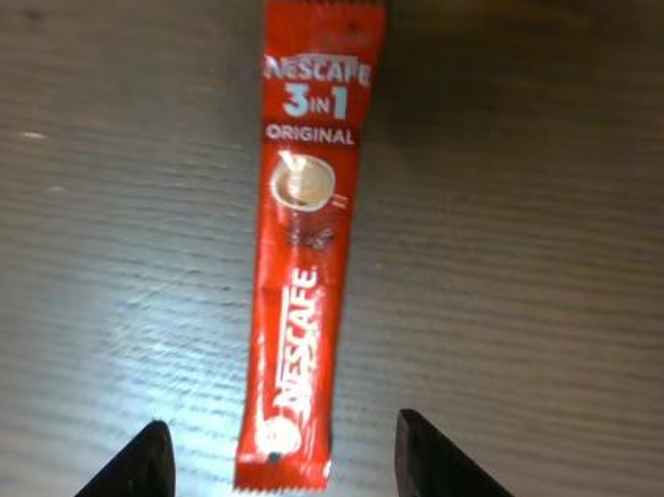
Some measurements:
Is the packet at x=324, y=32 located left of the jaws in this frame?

no

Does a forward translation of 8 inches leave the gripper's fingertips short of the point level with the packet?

no

